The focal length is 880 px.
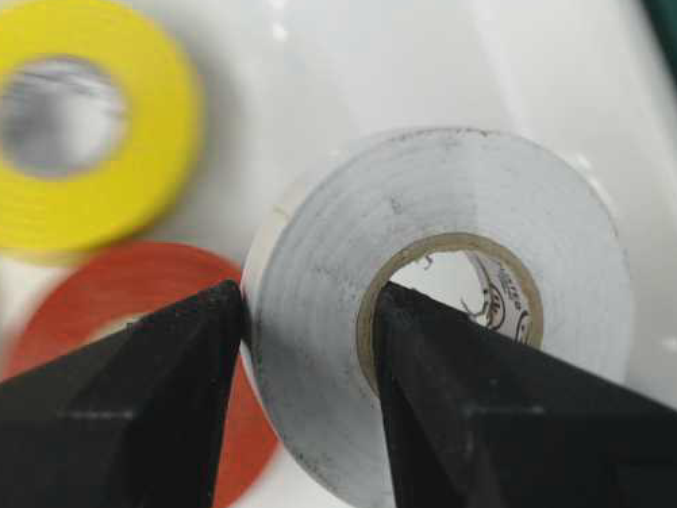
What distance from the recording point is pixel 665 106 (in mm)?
255

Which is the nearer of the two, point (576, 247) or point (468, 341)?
point (468, 341)

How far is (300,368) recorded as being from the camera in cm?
13.8

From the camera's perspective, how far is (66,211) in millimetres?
229

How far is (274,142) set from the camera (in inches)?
10.30

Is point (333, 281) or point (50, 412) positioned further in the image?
point (333, 281)

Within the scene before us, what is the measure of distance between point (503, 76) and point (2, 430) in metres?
0.220

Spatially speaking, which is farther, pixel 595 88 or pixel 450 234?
pixel 595 88

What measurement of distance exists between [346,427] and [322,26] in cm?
16.3

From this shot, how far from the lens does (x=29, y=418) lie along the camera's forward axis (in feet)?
0.289

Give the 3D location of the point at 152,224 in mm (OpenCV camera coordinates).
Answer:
(-52, -8, 242)

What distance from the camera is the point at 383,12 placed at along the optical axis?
277 mm

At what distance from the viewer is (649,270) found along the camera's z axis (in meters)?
0.251

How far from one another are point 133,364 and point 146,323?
0.020 metres

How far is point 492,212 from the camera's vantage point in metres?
0.138

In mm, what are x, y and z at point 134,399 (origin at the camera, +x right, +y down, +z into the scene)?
(-22, 16, 95)

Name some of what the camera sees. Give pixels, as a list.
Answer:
- white tape roll (447,303)
